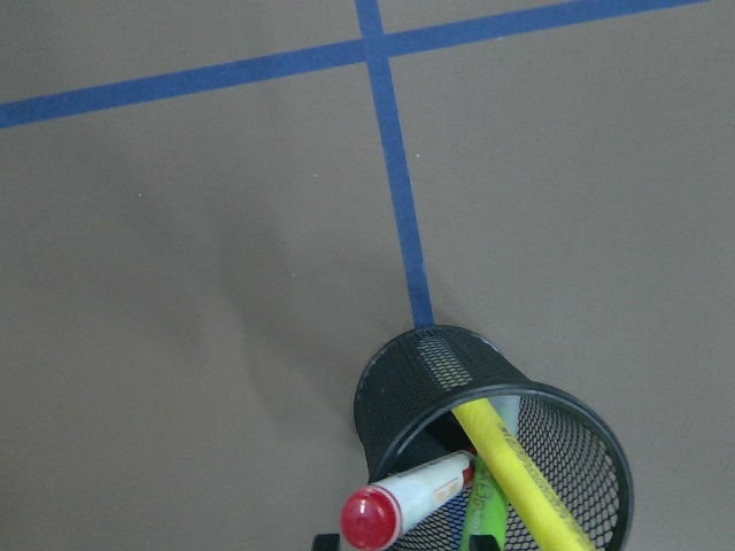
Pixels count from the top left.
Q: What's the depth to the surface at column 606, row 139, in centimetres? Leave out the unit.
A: 26
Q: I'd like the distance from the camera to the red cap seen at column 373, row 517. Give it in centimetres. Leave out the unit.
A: 14
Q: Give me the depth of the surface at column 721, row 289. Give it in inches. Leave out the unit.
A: 11
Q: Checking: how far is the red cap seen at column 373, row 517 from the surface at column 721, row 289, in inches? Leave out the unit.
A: 9
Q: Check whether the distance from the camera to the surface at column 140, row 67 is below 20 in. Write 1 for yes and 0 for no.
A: 1
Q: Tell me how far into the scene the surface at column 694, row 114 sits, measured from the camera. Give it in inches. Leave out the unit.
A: 10
